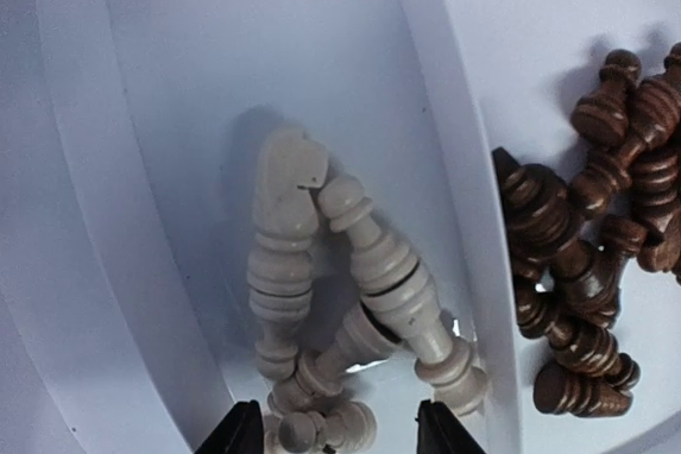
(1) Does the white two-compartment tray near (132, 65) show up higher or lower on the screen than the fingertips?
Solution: higher
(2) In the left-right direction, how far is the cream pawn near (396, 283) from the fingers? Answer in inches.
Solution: right by 0.5
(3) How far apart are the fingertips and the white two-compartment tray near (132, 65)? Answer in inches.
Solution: 4.3
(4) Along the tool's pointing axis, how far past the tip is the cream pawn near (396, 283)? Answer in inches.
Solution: 0.6
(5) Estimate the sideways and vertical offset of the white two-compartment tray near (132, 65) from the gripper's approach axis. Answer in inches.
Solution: left by 2.2 and up by 3.3
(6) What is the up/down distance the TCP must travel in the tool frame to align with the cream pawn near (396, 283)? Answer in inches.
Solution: up by 1.3
